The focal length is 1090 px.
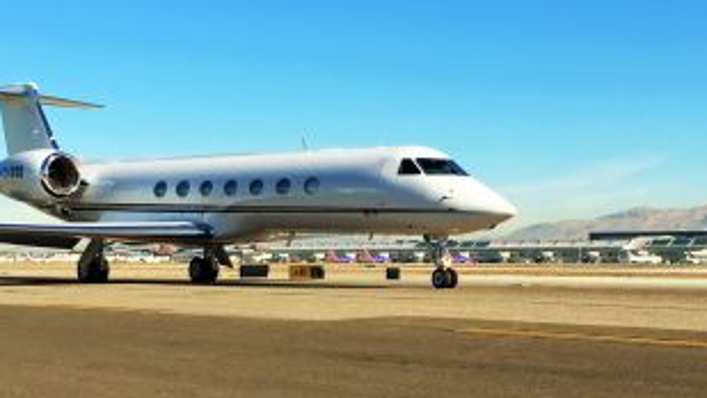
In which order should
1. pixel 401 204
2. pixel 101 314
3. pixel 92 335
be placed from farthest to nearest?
pixel 401 204
pixel 101 314
pixel 92 335

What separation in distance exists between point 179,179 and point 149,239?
2.70m

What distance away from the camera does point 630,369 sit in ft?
38.0

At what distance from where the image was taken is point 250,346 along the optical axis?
1436cm

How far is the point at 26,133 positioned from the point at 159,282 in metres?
9.33

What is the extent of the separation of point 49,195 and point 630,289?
22.4m

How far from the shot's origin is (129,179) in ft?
134

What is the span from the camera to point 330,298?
86.5 ft

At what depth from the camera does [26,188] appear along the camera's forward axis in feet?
140

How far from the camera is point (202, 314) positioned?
67.0 feet

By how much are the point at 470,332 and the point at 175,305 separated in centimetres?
940

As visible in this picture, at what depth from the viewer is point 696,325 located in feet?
56.6

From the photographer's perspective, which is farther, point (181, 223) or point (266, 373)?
point (181, 223)

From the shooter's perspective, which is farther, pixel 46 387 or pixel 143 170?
pixel 143 170

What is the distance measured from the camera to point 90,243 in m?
39.4

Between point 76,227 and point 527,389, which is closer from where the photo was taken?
point 527,389

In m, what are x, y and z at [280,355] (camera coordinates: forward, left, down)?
(13.28, 0.88, 1.88)

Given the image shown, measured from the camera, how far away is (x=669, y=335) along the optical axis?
15.6 metres

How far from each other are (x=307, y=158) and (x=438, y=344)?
21356 millimetres

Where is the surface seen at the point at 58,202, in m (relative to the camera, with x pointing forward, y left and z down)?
(42.84, 11.57, 0.13)

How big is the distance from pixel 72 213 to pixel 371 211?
15294 mm

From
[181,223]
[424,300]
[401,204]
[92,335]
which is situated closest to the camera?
[92,335]

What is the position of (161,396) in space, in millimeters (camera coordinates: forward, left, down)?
(10084, 1751, 1796)
